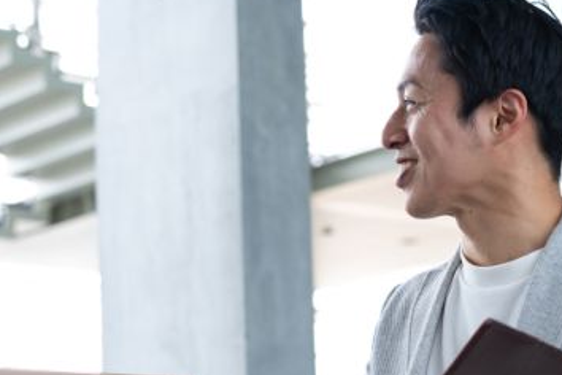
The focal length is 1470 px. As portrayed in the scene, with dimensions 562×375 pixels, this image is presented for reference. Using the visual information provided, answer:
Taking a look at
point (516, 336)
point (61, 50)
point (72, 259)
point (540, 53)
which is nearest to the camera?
point (516, 336)

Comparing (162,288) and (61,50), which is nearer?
(162,288)

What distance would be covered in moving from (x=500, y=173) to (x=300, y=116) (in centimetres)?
205

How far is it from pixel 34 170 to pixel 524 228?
29.7 feet

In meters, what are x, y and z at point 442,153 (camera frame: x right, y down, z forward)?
(0.24, -0.05, 2.26)

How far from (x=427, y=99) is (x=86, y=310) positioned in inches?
464

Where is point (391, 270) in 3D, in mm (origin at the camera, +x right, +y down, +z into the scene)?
(1112, 843, 14948)

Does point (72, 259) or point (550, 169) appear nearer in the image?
point (550, 169)

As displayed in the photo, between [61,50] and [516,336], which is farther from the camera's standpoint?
[61,50]

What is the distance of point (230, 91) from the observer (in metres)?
4.12

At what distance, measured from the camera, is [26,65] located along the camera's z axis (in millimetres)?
9753

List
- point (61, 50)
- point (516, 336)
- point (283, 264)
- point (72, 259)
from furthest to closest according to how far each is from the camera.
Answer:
point (72, 259) > point (61, 50) > point (283, 264) > point (516, 336)

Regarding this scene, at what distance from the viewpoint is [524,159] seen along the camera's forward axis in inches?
88.0

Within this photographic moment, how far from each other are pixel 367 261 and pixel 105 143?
1004cm

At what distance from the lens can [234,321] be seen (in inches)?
159

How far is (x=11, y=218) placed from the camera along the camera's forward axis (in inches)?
433

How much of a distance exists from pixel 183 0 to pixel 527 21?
7.34 feet

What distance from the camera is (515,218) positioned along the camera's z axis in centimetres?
224

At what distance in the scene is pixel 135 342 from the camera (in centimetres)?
435

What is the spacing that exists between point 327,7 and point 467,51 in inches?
350

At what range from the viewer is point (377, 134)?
34.4ft

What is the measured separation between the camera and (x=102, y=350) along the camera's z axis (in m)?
4.51

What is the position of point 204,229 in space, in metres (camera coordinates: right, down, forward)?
(-0.22, 0.12, 4.18)
